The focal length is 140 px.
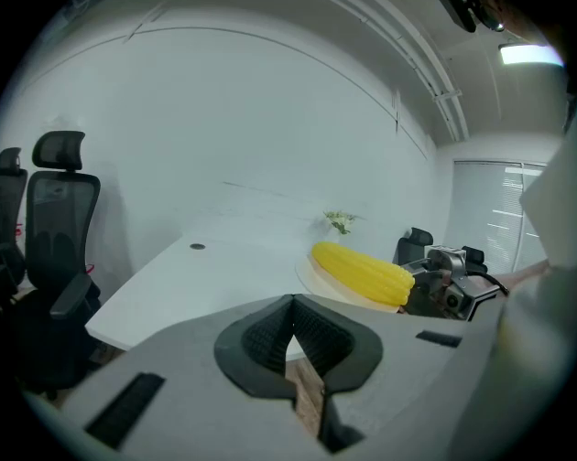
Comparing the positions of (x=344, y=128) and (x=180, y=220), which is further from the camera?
(x=344, y=128)

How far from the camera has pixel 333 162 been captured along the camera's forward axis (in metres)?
0.854

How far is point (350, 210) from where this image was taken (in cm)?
98.6

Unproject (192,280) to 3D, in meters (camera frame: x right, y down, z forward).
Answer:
(-0.284, 0.149, 0.352)

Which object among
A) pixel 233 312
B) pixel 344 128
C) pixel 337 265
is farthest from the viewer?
pixel 344 128

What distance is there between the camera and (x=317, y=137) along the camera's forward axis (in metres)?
0.779

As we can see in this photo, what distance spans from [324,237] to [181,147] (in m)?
1.026

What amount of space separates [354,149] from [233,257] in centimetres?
108.5

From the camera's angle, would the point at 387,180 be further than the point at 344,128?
Yes

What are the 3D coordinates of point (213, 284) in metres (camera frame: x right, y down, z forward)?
(-0.220, 0.161, 0.366)

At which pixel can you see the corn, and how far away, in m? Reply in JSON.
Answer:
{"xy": [363, 272], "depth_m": 0.158}

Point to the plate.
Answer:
(329, 291)

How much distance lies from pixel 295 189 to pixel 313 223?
0.829ft

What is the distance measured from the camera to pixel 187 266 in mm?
409

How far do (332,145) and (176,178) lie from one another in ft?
3.151

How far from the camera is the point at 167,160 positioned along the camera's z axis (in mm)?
541

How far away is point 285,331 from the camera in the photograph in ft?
0.302

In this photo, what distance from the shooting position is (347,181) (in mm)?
922

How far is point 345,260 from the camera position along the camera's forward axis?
0.590ft
